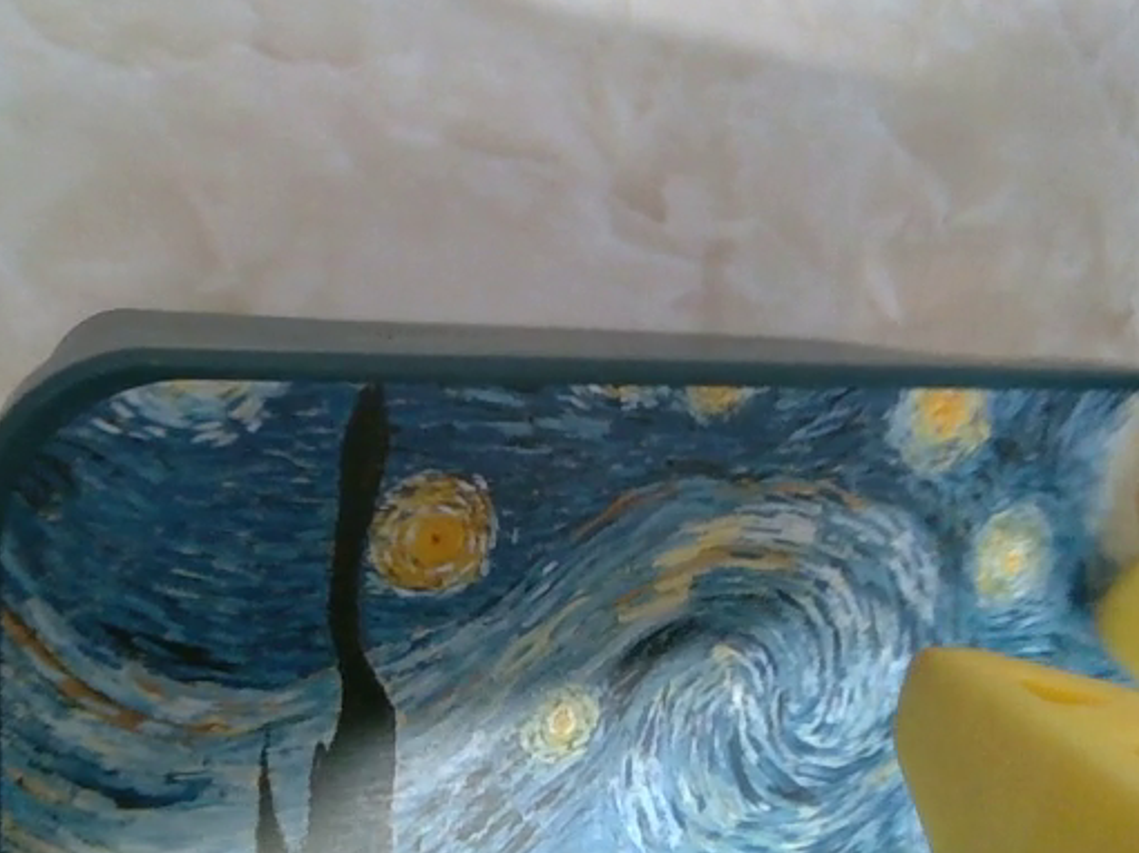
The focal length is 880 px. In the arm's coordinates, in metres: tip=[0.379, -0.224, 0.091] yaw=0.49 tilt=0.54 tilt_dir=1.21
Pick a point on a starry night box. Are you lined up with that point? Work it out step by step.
Starry night box: pixel (358, 608)
Where the gripper would land: (461, 685)
Error right in the picture ~ -0.013 m
Error up in the picture ~ 0.012 m
Picture right, in the arm's axes = (cos(yaw), sin(yaw)) = (cos(0.49), sin(0.49)) = (0.882, 0.471)
Picture up, in the arm's axes = (-sin(yaw), cos(yaw)) = (-0.471, 0.882)
Move = error right * picture right + error up * picture up = -0.013 * (0.882, 0.471) + 0.012 * (-0.471, 0.882) = (-0.017, 0.004) m
New position = tip + move = (0.379, -0.224) + (-0.017, 0.004) = (0.362, -0.220) m
Distance to move = sqrt((-0.017)**2 + 0.004**2) = 0.017 m
Lined up (within 0.02 m)? 0.017 < 0.02, so yes
